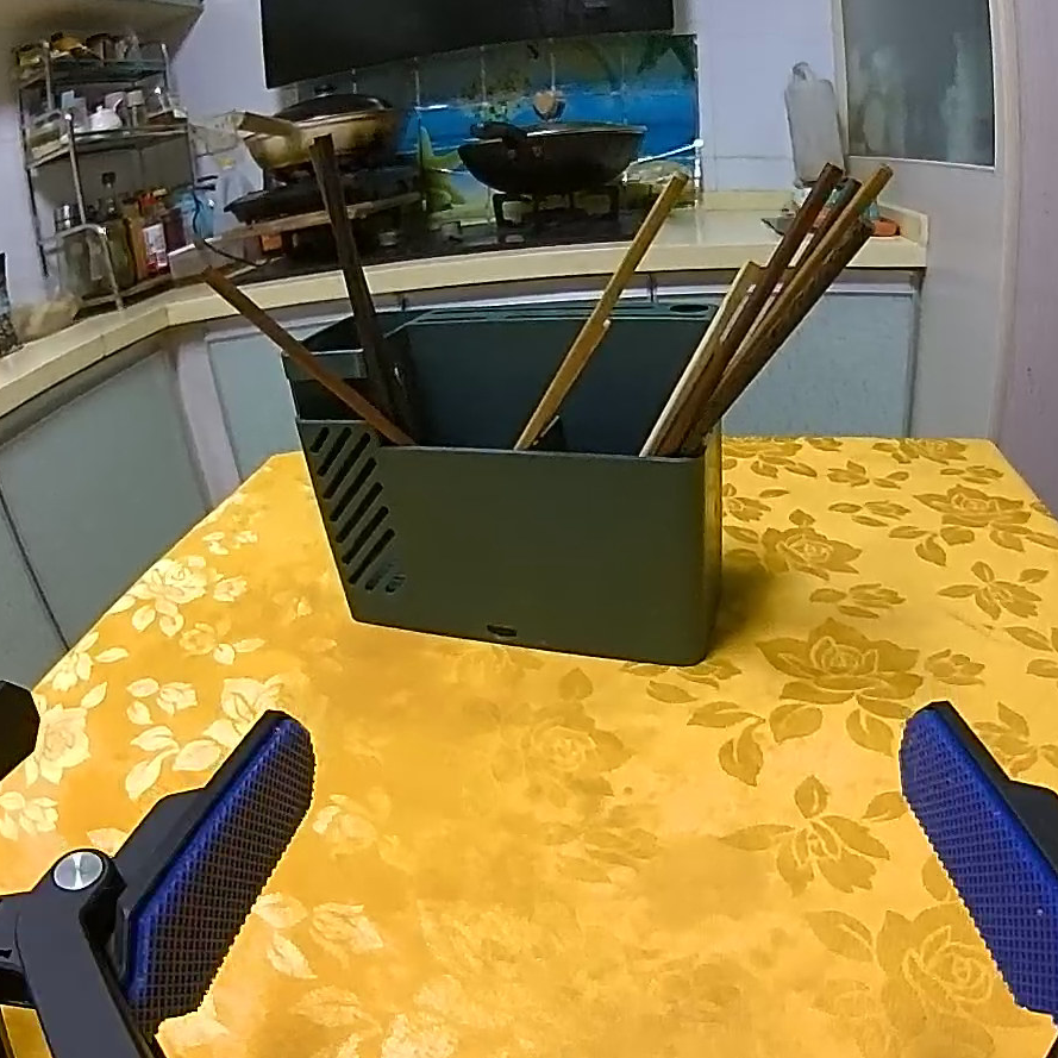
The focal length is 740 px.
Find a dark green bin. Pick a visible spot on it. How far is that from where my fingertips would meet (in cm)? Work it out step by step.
Where the fingertips would meet: at (612, 716), depth ≈ 12.9 cm
Dark green bin: at (583, 546), depth ≈ 34.0 cm
Ahead = object depth − fingertip depth = 34.0 − 12.9 = 21.1 cm
Right of the fingertips ≈ -1.1 cm
Down from the fingertips ≈ -2.1 cm
Straight-line distance = √(ahead² + right² + down²) = √(21.1² + (-1.1)² + (-2.1)²) = 21.2 cm
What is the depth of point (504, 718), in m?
0.336
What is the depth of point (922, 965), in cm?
20.0
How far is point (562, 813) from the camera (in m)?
0.283
